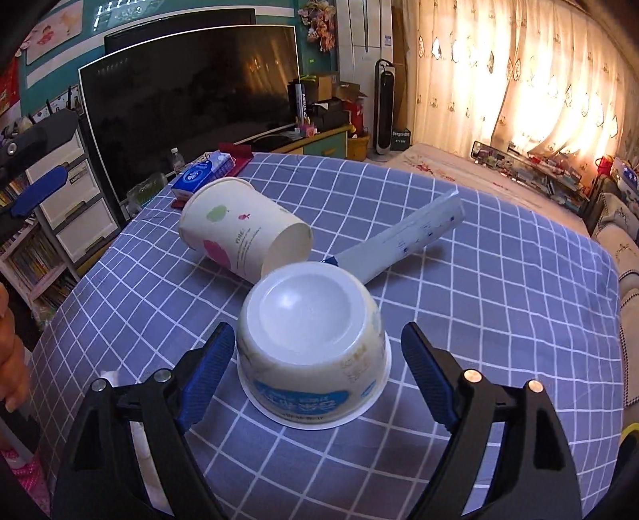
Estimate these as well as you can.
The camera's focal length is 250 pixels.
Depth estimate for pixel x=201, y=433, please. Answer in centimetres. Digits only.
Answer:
11.2
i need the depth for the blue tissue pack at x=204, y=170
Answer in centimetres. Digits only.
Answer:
28.7
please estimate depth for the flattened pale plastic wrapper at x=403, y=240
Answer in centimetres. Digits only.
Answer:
17.7
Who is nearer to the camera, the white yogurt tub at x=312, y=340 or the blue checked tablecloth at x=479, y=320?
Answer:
white yogurt tub
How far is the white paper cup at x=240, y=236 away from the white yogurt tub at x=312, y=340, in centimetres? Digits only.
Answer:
9.4
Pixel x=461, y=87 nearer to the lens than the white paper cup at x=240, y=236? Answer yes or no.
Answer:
no
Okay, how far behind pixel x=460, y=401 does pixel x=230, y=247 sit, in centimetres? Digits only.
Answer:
10.4
